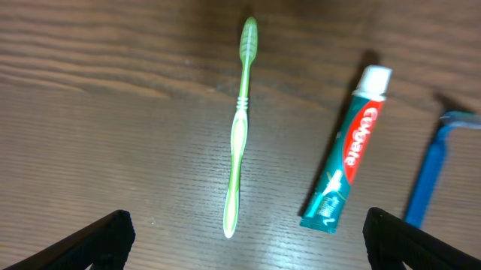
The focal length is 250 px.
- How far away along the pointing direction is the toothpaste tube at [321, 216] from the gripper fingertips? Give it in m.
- 0.086 meters
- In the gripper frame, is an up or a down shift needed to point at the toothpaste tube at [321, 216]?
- down
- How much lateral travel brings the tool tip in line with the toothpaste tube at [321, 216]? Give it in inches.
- right: 2.7 inches
